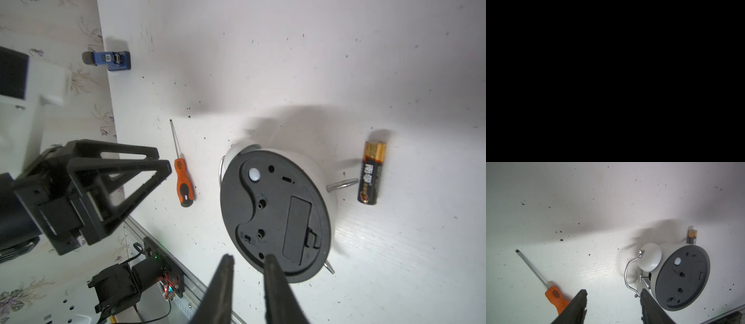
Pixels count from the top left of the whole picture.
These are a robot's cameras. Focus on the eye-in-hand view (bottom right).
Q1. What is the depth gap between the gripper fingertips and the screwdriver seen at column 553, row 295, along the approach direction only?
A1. 33 mm

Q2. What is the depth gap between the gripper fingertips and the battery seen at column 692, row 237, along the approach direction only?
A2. 119 mm

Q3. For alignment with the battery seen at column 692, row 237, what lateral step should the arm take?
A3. right 172 mm

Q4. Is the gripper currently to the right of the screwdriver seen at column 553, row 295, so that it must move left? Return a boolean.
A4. true

